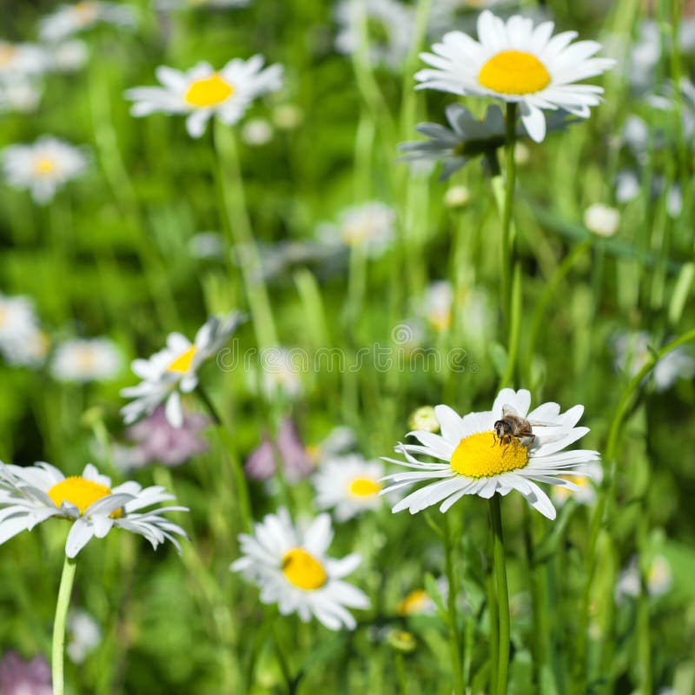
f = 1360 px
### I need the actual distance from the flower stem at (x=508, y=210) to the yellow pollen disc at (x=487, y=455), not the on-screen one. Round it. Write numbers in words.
Eight centimetres

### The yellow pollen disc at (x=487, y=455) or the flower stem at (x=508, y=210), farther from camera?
The flower stem

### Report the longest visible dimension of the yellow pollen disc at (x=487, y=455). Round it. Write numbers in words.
Two centimetres

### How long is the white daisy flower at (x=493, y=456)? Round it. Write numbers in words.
Five centimetres

